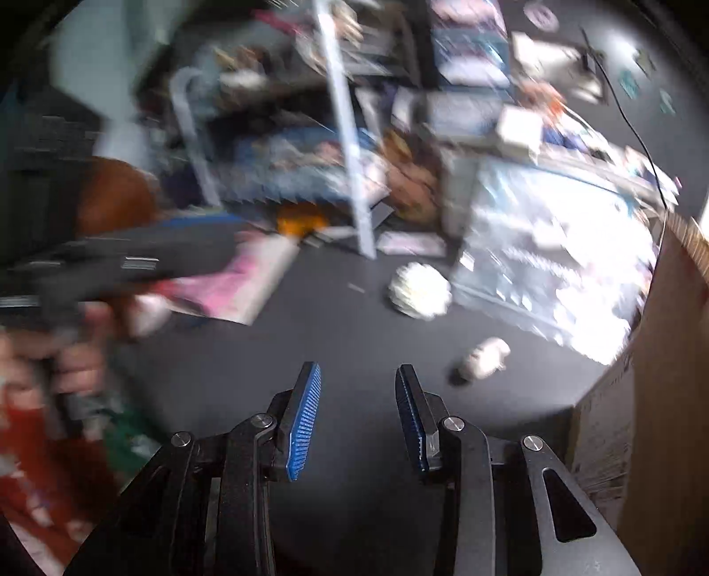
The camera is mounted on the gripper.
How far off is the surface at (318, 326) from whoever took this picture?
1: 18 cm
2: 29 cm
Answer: 2
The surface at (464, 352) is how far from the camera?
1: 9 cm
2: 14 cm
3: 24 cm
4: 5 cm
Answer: 3
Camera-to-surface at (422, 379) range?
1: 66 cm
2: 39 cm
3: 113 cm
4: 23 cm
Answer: 4
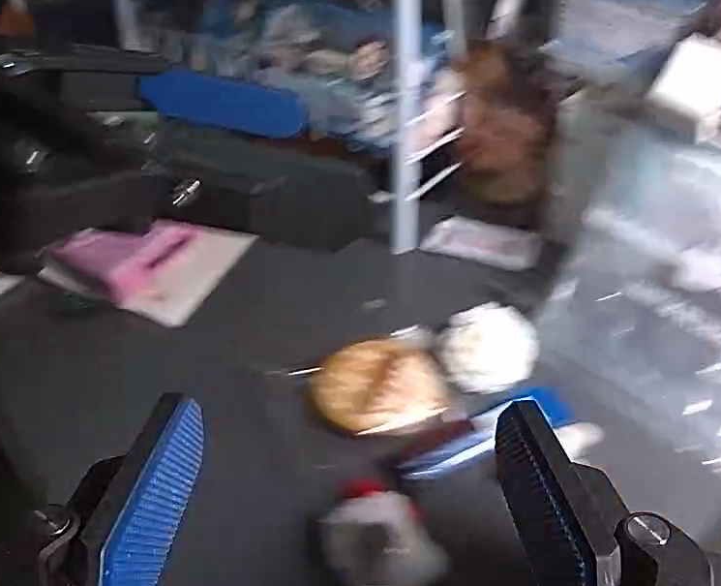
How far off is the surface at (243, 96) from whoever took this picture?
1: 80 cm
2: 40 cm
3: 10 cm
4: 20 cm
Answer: 4
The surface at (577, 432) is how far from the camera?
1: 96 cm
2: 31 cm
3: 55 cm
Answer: 2
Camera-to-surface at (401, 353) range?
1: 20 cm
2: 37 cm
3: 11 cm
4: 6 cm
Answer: 2
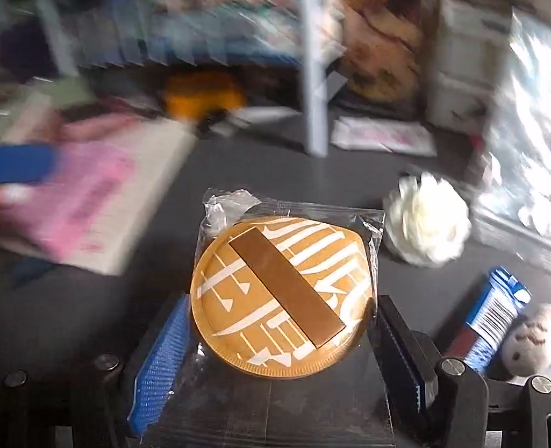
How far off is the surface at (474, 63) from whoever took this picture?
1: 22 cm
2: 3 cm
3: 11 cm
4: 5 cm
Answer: 1
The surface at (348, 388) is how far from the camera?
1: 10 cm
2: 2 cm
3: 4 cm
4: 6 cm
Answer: 1
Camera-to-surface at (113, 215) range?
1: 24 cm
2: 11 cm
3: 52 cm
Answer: 1
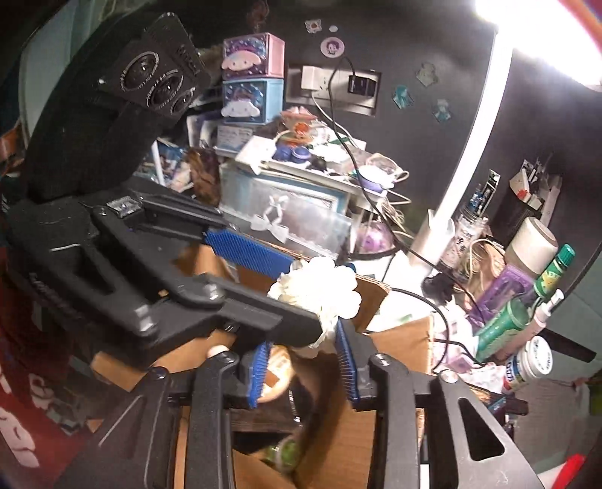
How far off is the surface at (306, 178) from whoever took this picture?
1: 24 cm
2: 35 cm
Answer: 2
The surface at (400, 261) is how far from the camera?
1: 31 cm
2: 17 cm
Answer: 1
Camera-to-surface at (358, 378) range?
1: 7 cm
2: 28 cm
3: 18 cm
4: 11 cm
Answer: 1
